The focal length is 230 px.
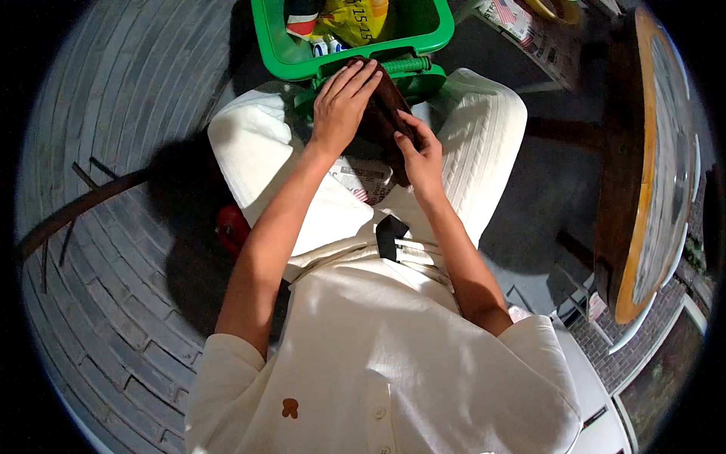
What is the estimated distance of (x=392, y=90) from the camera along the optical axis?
1.184 feet

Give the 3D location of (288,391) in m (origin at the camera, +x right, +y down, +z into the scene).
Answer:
(-0.081, 0.171, 0.179)

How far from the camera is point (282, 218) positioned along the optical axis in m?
0.336

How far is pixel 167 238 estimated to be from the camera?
21.10 inches

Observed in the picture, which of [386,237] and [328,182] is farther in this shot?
[328,182]

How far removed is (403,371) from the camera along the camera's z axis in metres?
0.223

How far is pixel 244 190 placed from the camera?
1.300 feet

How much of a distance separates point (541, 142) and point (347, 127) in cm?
112.2

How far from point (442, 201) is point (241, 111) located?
41.7 cm

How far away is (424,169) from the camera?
1.165ft

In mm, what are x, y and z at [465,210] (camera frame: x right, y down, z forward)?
(188, -26, 425)

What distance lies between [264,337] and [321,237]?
252 mm

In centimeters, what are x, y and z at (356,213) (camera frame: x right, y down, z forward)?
(-2.4, -1.9, 47.0)

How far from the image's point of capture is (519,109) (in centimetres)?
35.0

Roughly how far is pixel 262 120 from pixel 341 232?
29.0 centimetres

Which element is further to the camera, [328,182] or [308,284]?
[328,182]

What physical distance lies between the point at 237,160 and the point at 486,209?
512 mm

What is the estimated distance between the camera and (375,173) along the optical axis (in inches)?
21.79

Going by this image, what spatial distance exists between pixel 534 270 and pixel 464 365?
4.692 ft

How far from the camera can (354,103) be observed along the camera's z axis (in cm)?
33.1
